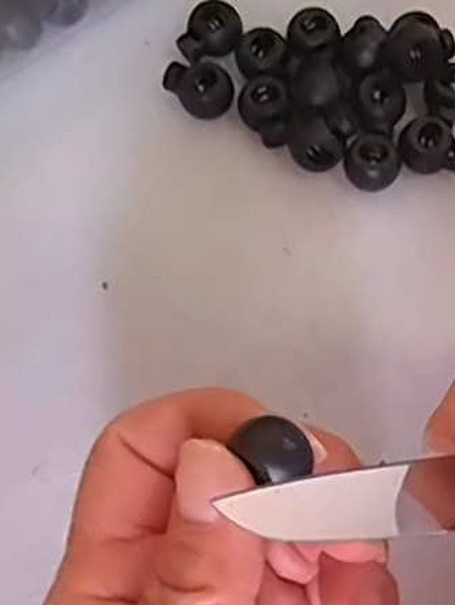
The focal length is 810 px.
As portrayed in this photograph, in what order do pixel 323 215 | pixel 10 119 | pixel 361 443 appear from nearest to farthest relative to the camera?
pixel 361 443, pixel 323 215, pixel 10 119

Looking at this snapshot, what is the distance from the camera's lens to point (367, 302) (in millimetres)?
266

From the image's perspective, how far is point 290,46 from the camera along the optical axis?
294mm

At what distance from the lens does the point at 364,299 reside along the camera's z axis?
267mm

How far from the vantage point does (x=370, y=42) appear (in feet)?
0.94

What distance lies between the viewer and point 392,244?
27.2cm

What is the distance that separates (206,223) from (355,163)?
5.5 cm

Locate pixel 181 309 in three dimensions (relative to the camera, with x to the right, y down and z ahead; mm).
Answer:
(-15, 3, 272)

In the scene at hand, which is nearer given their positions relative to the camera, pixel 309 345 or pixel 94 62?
pixel 309 345

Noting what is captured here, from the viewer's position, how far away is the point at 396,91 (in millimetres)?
282

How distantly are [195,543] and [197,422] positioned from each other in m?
0.03

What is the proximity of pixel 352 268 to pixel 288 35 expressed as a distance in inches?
3.51

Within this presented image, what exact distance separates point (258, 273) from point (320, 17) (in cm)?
9.7

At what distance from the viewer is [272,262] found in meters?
0.28

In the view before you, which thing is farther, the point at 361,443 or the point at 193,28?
the point at 193,28

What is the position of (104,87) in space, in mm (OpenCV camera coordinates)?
(-44, -77, 306)

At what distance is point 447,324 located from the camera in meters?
0.26

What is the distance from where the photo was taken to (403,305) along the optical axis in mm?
264

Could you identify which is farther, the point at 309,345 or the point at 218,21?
the point at 218,21

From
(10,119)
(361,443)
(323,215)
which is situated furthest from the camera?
(10,119)

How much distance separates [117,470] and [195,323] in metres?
0.09

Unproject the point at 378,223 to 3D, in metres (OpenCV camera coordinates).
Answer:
(0.052, -0.027, 0.274)

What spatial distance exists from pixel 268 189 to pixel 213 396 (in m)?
0.11
